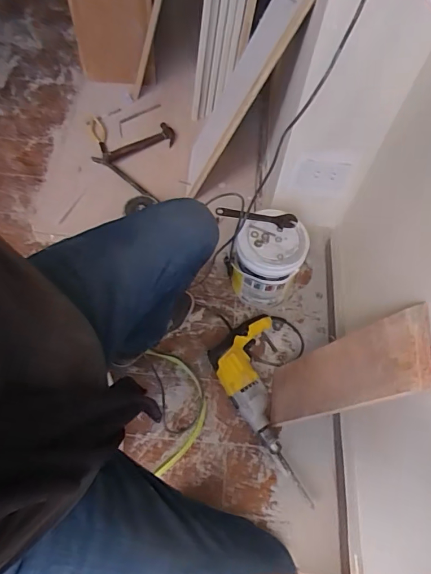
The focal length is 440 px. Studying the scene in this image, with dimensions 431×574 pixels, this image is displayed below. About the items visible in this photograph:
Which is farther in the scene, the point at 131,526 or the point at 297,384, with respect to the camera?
the point at 297,384

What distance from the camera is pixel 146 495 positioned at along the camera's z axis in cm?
53.4

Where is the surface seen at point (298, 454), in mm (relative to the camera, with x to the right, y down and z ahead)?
(190, 383, 1002)

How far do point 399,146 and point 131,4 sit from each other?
2.857 feet

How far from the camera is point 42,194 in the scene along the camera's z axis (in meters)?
1.308

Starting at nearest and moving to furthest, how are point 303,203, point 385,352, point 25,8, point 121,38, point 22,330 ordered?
point 22,330
point 385,352
point 303,203
point 121,38
point 25,8

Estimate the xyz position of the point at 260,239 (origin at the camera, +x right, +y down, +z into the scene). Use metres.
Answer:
(0.105, -0.112, 1.025)

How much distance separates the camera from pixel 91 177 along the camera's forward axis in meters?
1.321

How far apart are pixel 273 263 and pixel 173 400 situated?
0.402 m

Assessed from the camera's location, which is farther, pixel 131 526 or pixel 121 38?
pixel 121 38

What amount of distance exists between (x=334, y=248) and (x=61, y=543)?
82.3 cm

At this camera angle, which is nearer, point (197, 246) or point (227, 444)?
point (197, 246)

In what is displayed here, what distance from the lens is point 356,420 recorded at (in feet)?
2.619

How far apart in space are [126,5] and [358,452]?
129.2cm

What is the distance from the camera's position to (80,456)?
1.120 feet

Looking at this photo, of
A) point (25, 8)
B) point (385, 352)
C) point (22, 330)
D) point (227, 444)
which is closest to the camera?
point (22, 330)

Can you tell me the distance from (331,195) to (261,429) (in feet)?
1.919

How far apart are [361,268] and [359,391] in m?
0.301

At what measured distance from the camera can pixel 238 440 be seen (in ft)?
3.298

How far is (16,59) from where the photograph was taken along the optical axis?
5.164 ft

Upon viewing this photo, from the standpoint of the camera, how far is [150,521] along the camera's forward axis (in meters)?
0.510

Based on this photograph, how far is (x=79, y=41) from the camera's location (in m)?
1.433

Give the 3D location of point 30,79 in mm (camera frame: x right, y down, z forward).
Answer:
(-653, -733, 1545)
